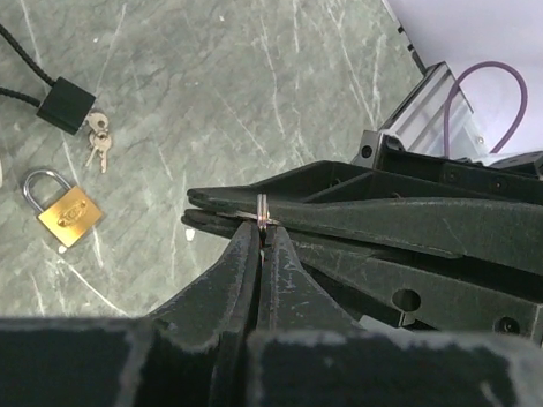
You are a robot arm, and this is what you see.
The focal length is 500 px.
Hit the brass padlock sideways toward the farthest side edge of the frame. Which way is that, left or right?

Right.

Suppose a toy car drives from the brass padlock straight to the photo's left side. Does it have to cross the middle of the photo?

No.

